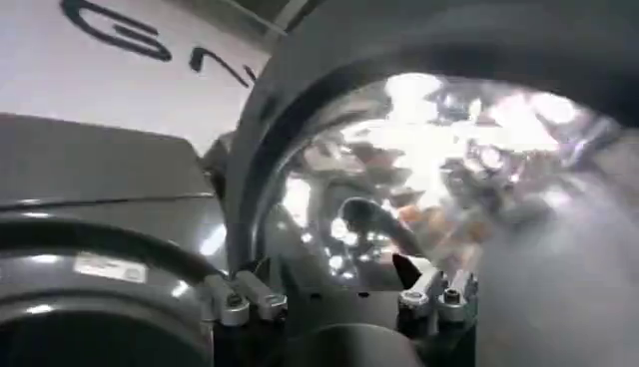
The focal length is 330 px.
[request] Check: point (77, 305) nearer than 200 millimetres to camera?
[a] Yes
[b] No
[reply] [b] No
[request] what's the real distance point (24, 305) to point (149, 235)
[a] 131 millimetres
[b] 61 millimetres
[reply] [a] 131 millimetres
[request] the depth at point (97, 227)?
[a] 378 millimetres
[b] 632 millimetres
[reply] [a] 378 millimetres
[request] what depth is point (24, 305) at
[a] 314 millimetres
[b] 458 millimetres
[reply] [a] 314 millimetres
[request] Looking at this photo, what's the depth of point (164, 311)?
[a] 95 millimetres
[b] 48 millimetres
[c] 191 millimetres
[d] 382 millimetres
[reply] [d] 382 millimetres
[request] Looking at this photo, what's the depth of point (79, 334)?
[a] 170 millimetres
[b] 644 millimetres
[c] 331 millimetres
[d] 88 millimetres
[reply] [c] 331 millimetres
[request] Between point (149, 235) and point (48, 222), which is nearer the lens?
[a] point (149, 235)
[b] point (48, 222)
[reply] [b] point (48, 222)
